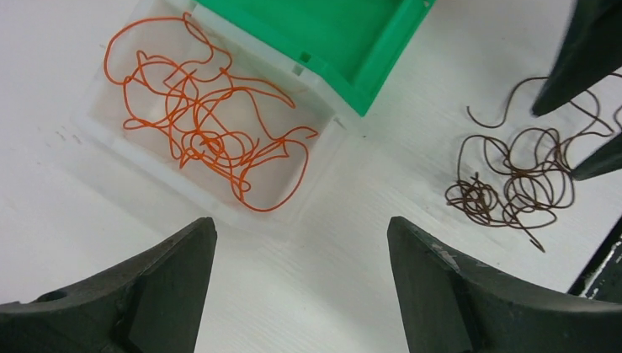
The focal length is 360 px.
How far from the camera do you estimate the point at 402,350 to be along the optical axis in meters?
0.323

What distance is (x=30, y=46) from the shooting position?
337 mm

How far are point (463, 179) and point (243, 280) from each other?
0.708 ft

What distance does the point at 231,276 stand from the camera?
0.329 m

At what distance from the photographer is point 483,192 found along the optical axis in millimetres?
322

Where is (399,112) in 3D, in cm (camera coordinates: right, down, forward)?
(7.8, -5.7, 32.5)

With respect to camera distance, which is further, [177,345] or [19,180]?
[19,180]

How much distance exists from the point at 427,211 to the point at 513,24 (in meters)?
0.182

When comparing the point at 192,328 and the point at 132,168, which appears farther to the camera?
the point at 132,168

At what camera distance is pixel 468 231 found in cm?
32.2

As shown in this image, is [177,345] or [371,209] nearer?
[177,345]

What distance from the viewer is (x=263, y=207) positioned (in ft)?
1.053

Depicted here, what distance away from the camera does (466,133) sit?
0.323 meters

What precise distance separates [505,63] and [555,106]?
0.108m

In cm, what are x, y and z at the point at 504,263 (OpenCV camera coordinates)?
(17.1, 7.7, 32.1)

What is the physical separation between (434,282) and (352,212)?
0.755 ft

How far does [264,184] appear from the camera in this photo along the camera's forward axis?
323mm

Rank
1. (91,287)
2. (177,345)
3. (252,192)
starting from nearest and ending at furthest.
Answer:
(91,287) < (177,345) < (252,192)

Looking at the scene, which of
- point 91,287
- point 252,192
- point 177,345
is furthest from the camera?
point 252,192

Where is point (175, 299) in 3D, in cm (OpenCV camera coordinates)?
(-3.8, 3.4, 10.1)

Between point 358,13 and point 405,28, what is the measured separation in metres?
0.056

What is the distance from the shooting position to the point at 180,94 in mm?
322

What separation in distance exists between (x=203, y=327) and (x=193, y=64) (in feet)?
0.777
